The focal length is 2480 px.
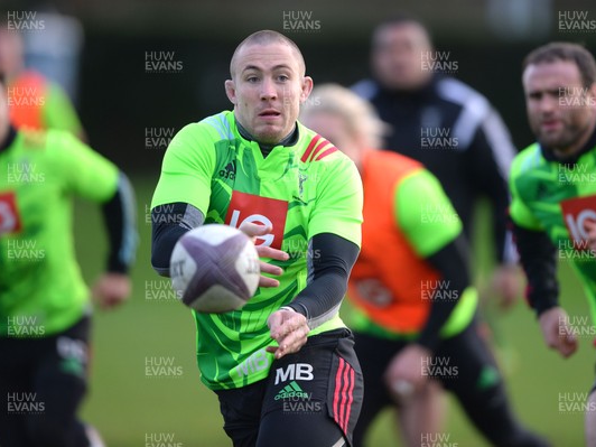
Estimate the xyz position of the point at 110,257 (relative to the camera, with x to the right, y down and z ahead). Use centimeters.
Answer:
(-123, 22, 1627)

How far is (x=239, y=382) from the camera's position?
35.5ft

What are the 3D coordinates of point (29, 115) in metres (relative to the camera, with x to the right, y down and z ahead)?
(-2.84, -1.14, 26.26)

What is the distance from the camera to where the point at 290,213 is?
1073cm

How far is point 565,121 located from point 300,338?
346cm

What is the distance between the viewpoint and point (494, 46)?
161ft

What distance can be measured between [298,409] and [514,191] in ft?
11.9

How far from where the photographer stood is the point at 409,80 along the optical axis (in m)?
19.4

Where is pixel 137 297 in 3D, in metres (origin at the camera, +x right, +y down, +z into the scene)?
(-2.16, 0.99, 33.26)

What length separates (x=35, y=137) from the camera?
50.6 ft

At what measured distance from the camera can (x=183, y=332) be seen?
28.1 meters

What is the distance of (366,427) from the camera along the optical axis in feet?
50.2

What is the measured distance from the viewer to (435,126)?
62.6 ft

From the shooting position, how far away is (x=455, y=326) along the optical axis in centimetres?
1556

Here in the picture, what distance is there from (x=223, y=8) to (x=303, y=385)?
181 ft

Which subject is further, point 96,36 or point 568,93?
point 96,36

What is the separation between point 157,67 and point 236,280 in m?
45.3

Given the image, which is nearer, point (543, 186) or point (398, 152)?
point (543, 186)

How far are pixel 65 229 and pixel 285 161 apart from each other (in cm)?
496

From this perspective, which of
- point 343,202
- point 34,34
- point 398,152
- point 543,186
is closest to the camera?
point 343,202

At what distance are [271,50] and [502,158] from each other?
26.7 feet

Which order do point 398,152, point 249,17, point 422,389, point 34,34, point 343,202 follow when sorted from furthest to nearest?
point 249,17 > point 34,34 > point 398,152 > point 422,389 > point 343,202

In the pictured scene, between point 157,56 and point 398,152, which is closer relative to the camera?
point 398,152
